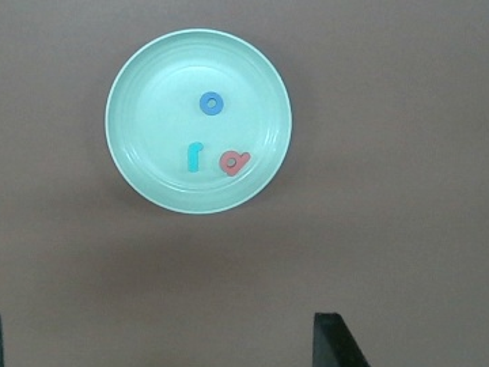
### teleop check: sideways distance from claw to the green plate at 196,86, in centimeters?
1.3 centimeters to the right

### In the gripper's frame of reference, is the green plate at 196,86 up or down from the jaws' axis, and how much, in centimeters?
6.9 centimeters up

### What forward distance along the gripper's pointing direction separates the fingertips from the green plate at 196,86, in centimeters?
41.6 centimeters

